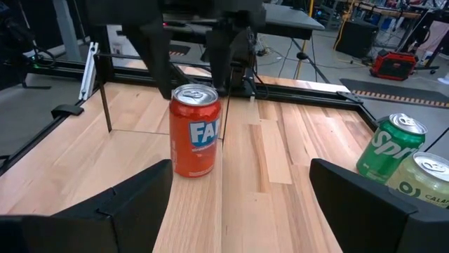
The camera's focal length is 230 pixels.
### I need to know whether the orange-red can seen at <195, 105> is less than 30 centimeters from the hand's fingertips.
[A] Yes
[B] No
[A] Yes

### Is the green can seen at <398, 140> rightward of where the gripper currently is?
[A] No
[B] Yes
[B] Yes

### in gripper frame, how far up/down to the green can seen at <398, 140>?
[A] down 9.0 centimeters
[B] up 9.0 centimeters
[A] down 9.0 centimeters

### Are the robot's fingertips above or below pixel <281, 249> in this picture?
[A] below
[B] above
[B] above

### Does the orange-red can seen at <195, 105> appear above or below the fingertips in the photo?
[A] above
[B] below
[A] above

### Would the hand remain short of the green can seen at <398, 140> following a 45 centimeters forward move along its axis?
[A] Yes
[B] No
[B] No

